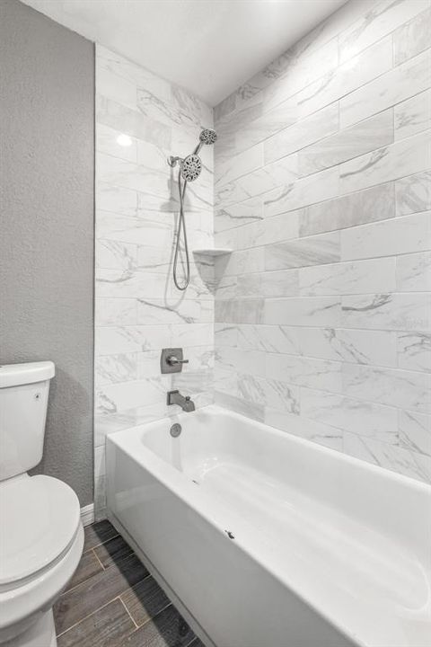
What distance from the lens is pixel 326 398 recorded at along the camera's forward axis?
1.49 m

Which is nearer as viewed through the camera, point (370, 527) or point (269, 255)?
point (370, 527)

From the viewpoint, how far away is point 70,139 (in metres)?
1.52

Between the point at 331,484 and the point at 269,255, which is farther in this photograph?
the point at 269,255

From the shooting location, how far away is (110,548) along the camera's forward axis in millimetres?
1451

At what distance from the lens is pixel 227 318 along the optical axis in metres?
2.03

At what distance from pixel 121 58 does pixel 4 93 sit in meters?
0.69

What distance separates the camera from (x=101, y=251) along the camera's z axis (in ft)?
5.29

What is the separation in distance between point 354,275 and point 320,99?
89cm

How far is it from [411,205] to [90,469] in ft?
6.35

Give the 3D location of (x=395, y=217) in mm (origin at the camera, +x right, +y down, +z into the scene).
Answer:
(730, -428, 1240)

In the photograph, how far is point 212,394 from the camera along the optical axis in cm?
213

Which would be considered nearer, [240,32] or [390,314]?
[390,314]

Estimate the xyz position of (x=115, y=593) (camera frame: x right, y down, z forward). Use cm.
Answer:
(-40, 108, 122)

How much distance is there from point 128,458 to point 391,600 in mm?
1112

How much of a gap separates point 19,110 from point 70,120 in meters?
0.22

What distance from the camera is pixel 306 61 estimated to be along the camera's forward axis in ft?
5.10

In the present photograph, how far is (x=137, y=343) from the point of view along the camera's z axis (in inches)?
69.1

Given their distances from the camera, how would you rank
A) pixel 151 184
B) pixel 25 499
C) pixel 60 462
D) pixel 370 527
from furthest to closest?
pixel 151 184, pixel 60 462, pixel 370 527, pixel 25 499

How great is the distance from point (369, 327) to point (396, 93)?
95 cm

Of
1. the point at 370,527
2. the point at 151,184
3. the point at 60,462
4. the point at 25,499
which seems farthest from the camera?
the point at 151,184

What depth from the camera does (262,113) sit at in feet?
5.86

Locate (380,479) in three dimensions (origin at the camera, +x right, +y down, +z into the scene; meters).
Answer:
(0.68, 0.65, 1.27)
